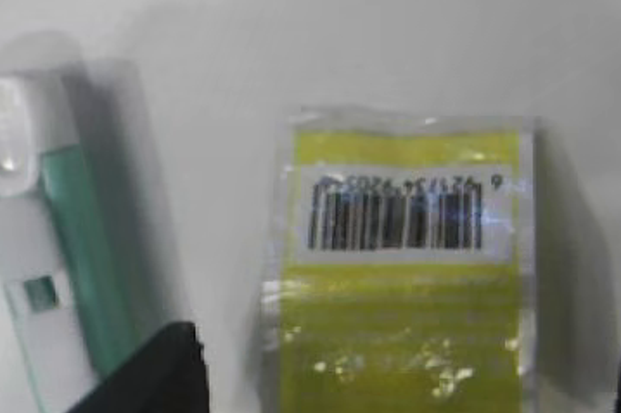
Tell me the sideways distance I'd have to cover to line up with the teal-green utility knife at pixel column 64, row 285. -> 4.8 cm left
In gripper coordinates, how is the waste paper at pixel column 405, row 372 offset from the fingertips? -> 0.0 cm left, then 0.1 cm down, then 0.5 cm back
